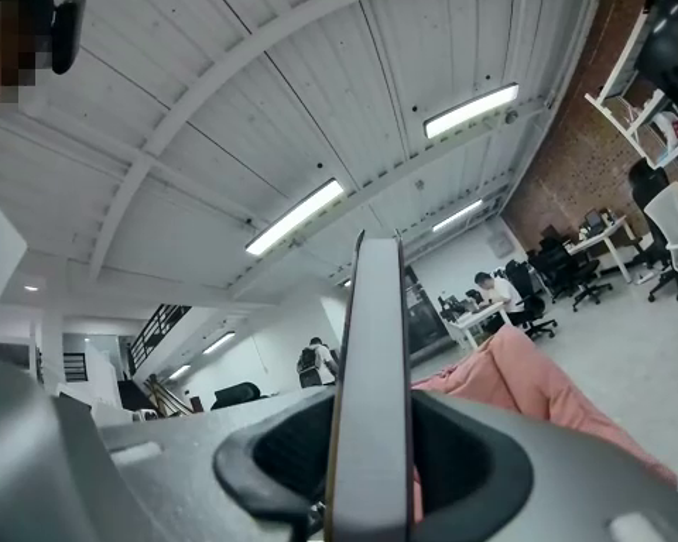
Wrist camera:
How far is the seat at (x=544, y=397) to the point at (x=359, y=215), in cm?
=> 327.1 centimetres
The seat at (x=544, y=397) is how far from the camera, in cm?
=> 37.9 centimetres
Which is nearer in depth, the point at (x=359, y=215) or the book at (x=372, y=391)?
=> The book at (x=372, y=391)
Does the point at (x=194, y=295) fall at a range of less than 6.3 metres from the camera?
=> Yes
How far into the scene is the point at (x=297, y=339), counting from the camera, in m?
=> 4.186 metres
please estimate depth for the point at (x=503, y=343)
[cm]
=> 60.1 centimetres
